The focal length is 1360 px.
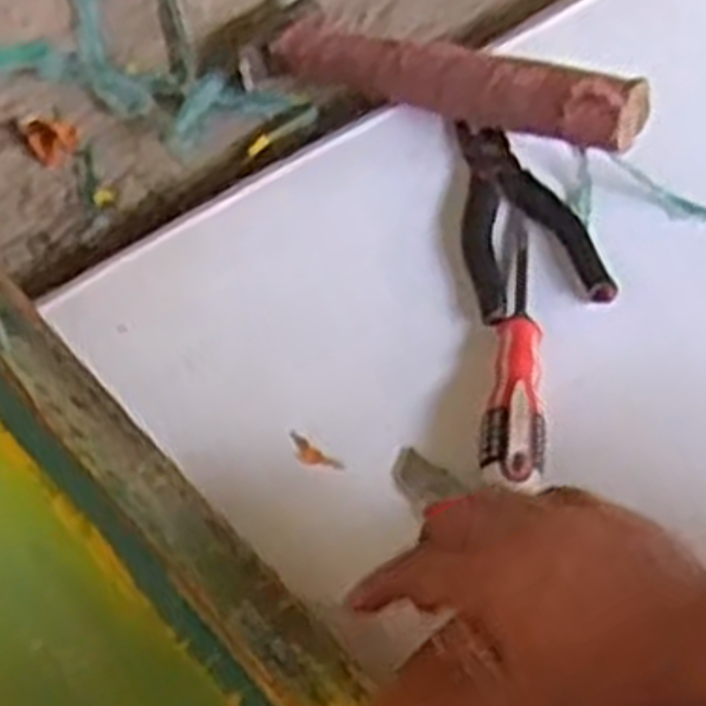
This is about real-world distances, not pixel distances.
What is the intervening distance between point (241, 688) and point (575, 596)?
0.186 meters

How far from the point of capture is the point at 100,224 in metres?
0.801

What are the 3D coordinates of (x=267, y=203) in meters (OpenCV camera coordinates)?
(-0.049, -0.084, 0.780)

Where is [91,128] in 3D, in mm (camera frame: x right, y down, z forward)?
(-157, -133, 824)

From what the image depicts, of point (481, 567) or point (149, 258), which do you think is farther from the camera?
point (149, 258)

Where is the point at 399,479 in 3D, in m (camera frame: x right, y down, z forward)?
(0.023, 0.064, 0.685)

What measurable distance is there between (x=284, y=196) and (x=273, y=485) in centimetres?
18.3

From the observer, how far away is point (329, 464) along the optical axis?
0.691 m

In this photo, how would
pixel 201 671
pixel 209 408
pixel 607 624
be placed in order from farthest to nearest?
pixel 209 408 > pixel 201 671 > pixel 607 624

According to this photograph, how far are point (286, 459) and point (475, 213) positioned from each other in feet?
0.587

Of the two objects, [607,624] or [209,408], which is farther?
[209,408]

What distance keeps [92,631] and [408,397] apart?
202mm

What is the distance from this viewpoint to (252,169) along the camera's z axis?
80.8 cm

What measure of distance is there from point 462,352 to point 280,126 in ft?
0.662

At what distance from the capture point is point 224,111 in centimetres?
83.0

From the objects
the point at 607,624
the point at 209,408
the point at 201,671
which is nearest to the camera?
the point at 607,624

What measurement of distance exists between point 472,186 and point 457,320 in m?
0.085

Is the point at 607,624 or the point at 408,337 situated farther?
the point at 408,337

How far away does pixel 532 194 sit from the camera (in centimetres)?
76.6

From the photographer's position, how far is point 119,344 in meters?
0.726

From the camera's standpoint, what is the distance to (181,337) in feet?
2.422

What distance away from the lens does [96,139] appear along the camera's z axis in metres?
0.821

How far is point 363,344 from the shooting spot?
0.734 m
